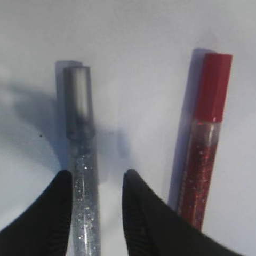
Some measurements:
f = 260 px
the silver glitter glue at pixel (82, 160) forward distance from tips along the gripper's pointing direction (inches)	0.4
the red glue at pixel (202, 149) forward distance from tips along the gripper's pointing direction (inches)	0.7
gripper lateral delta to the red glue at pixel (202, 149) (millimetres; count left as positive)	-53
